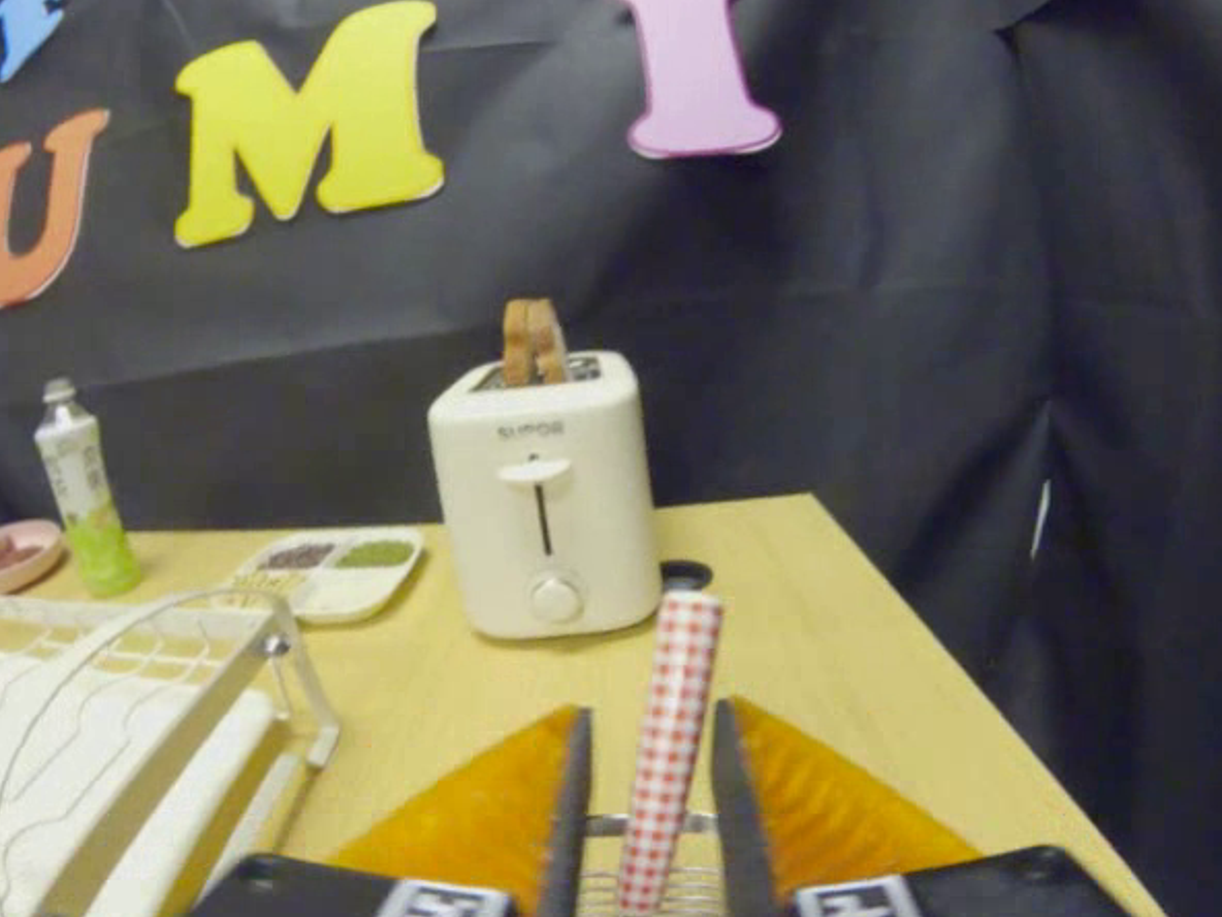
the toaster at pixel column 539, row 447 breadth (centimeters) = 12.1
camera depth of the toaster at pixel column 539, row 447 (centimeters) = 35.8
